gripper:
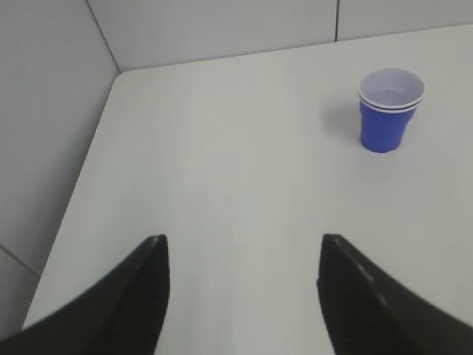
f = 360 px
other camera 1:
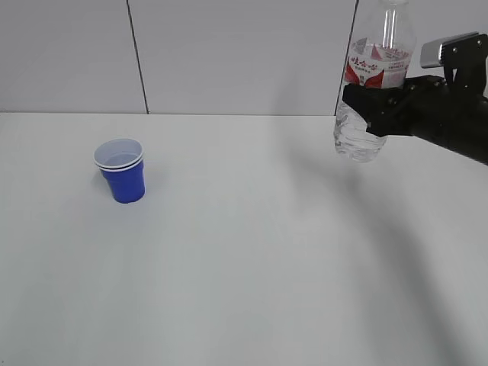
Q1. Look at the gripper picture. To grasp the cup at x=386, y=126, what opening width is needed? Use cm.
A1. 6.6 centimetres

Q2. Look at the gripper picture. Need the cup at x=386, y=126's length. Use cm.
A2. 10.4 centimetres

